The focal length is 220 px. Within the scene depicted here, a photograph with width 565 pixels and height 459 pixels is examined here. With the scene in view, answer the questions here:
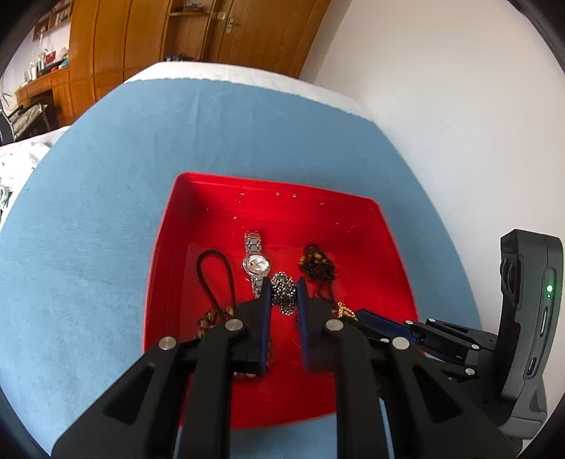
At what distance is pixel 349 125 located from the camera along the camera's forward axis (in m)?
0.611

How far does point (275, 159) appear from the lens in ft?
1.207

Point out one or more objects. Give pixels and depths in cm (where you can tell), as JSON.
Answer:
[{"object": "blue cloth", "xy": [105, 219], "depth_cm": 21.0}, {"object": "silver chain", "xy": [282, 291]}, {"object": "white wall", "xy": [441, 88], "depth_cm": 44.8}]

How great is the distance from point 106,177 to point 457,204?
78.2 cm

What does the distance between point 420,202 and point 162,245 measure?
1.853 ft

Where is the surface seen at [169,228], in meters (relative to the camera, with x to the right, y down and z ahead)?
(-0.106, -0.004, 0.185)

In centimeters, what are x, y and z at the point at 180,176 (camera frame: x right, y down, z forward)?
(-10.3, -5.7, 19.9)

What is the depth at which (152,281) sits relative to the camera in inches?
5.55

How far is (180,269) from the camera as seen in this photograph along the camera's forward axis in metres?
0.208

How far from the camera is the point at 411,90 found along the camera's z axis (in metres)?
0.586

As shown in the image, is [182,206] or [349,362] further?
[182,206]

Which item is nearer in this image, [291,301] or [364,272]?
[291,301]

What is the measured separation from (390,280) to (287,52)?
246.2 centimetres

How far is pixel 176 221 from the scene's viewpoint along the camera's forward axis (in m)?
0.202

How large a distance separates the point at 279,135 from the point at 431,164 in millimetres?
492

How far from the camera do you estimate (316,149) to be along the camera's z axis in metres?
0.438

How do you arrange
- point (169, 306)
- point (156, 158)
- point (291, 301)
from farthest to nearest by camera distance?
1. point (156, 158)
2. point (169, 306)
3. point (291, 301)

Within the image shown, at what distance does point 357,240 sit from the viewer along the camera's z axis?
0.958 feet
